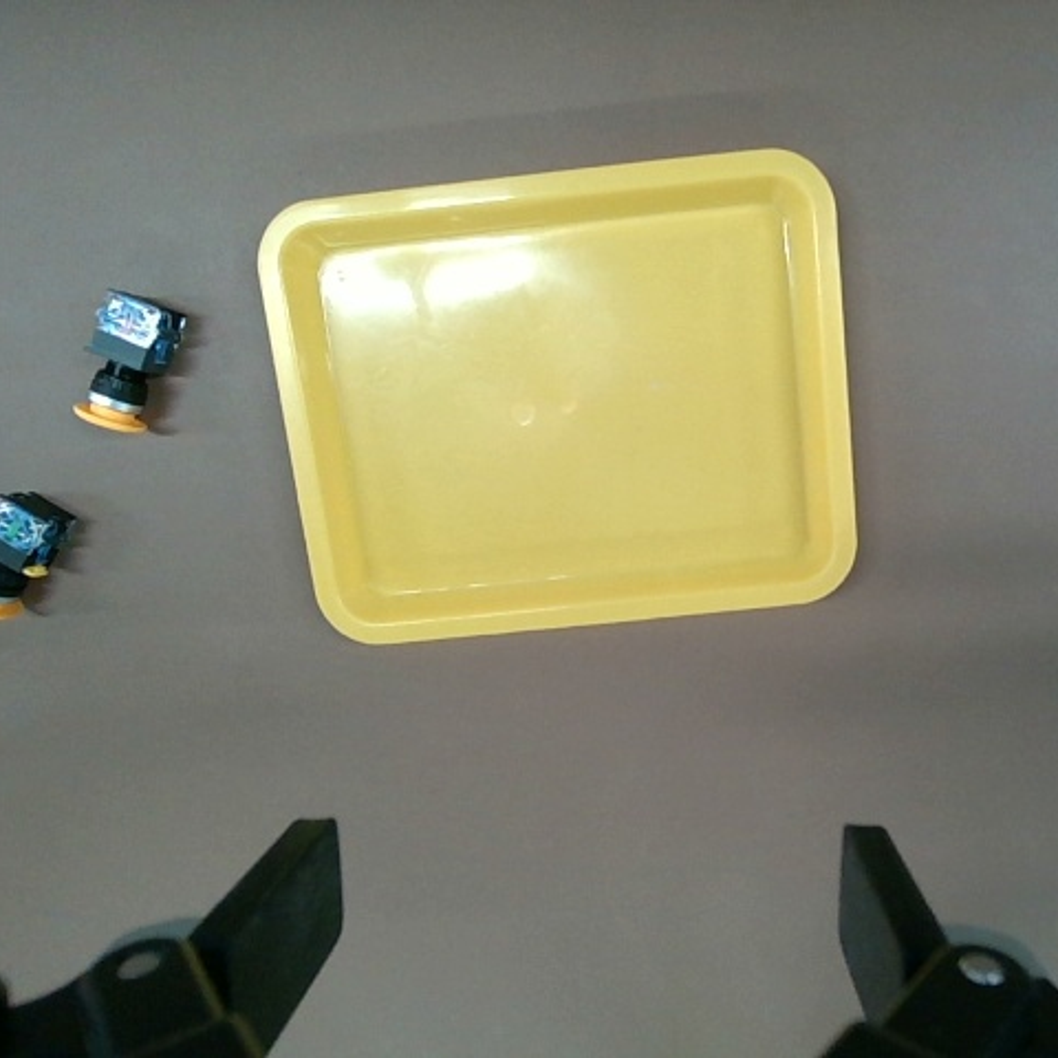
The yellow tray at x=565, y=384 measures 335 mm across.
